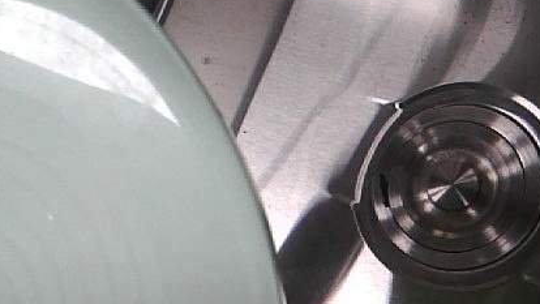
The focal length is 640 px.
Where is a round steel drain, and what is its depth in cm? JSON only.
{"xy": [457, 175], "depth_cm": 40.8}
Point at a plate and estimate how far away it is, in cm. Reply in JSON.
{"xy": [71, 251], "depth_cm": 15.1}
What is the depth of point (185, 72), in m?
0.12
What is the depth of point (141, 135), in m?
0.14
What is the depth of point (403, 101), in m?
0.43
